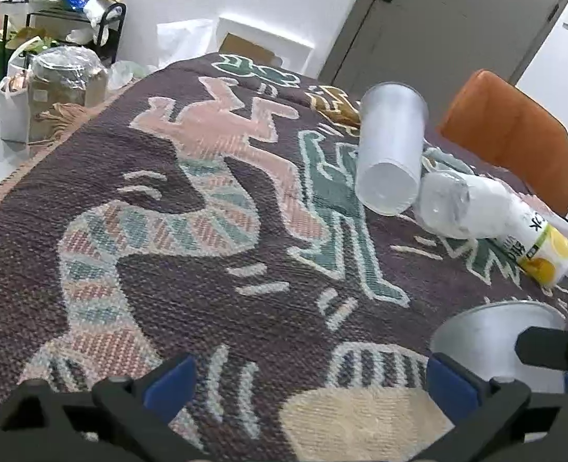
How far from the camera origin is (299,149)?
1.191 feet

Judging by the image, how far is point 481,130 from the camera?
78.4 cm

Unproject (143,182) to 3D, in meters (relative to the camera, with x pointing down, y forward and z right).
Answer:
(-0.034, 0.252, -0.097)

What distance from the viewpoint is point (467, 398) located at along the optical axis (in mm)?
99

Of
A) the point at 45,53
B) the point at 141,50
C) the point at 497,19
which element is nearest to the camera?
the point at 45,53

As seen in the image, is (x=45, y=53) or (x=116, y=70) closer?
(x=45, y=53)

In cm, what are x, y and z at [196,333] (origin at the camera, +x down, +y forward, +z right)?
(5.0, 18.4, -4.4)

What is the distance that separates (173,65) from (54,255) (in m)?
0.337

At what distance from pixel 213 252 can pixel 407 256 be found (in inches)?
6.34

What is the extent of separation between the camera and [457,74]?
5.145 feet

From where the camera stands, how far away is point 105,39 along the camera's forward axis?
1431 millimetres

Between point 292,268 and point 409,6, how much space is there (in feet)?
5.335

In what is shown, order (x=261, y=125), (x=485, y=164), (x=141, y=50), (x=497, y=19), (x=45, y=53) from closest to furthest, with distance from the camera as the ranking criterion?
(x=261, y=125)
(x=485, y=164)
(x=45, y=53)
(x=497, y=19)
(x=141, y=50)

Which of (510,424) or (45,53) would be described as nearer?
(510,424)

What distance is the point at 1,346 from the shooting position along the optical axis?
13.7 cm

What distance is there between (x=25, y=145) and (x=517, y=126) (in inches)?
64.80

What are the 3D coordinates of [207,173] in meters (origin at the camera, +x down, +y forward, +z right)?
(-0.043, 0.286, -0.057)

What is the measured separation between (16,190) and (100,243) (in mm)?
81

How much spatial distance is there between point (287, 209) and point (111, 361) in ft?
0.563

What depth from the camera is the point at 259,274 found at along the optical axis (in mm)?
230

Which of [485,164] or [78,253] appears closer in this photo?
[78,253]

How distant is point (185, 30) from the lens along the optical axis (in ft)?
4.541

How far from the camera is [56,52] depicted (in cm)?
102.8
